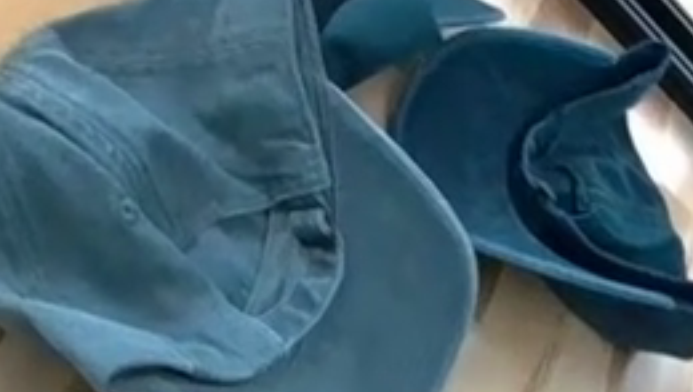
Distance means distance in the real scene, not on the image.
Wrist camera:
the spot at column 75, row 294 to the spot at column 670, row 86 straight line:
510 mm
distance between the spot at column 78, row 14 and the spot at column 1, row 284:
122 mm
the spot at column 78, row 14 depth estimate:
354 mm
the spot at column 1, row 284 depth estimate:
287 mm
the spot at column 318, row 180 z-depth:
359 mm
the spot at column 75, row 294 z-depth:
302 mm
